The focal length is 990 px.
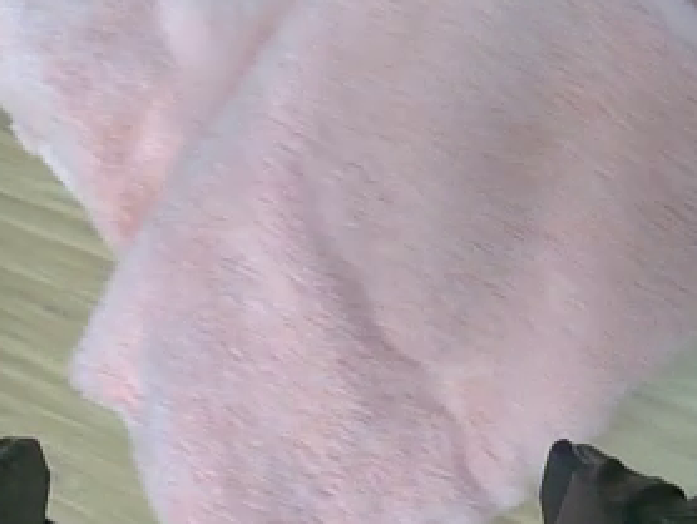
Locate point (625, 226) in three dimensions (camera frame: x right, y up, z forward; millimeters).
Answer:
(58, 7, 208)

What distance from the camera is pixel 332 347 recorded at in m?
0.235

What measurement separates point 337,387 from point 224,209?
0.167 feet

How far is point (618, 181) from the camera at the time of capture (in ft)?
0.672

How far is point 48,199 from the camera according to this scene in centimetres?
33.7

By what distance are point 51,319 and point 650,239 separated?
0.224m

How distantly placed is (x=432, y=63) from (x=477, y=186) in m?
0.028

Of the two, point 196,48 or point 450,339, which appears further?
point 196,48

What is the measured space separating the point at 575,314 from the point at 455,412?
41 mm

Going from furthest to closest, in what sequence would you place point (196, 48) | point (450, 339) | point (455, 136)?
point (196, 48) → point (450, 339) → point (455, 136)

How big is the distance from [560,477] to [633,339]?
0.084 metres

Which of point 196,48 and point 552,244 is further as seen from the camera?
point 196,48

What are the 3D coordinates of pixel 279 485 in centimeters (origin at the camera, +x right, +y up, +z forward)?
(-1.8, -5.7, 24.5)

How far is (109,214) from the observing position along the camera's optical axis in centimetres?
26.7

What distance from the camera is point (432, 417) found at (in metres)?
0.241

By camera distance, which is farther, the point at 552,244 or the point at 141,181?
the point at 141,181

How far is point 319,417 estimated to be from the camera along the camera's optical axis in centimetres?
23.9

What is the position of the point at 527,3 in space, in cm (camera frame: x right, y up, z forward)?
(3.4, 4.9, 19.5)

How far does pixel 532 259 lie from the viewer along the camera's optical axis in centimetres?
21.7

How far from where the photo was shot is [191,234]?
0.765ft

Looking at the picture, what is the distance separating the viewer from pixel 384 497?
0.249 m

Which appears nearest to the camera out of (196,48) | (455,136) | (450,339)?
(455,136)

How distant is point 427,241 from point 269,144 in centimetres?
4.2
